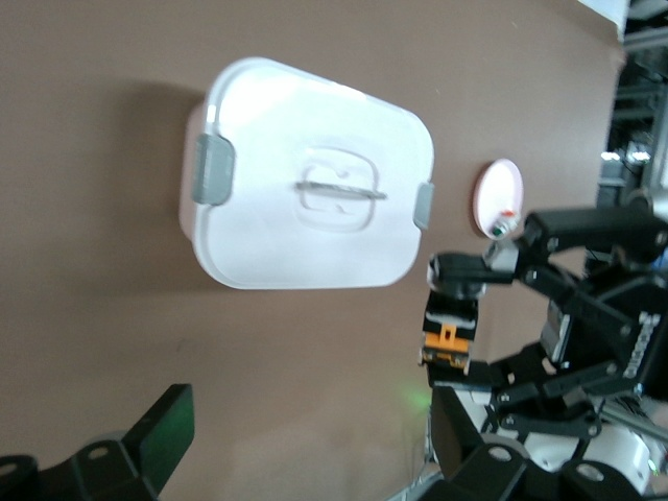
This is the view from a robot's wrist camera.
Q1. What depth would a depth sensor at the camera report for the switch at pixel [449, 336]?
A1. 22.3 cm

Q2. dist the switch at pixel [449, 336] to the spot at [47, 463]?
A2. 53.3 cm

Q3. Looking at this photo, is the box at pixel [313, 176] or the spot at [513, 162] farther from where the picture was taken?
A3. the spot at [513, 162]

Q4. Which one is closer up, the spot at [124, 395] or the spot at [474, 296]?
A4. the spot at [474, 296]

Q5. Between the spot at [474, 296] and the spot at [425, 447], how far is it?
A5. 90.5 cm

